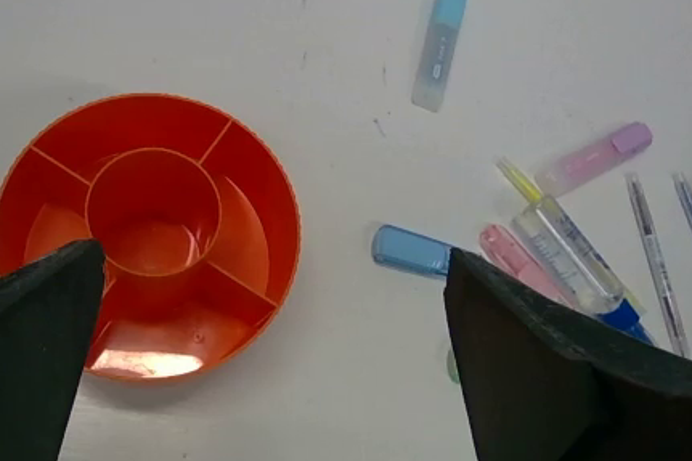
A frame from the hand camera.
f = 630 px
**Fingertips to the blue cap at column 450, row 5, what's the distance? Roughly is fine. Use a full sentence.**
Measured from the fingertips, the blue cap at column 450, row 5 is 0.42 metres away.

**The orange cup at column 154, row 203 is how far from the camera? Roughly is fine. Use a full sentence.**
The orange cup at column 154, row 203 sits 0.35 metres from the camera.

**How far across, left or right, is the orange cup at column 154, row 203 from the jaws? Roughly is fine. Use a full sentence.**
Laterally, the orange cup at column 154, row 203 lies away from the gripper tips by 0.07 metres to the left.

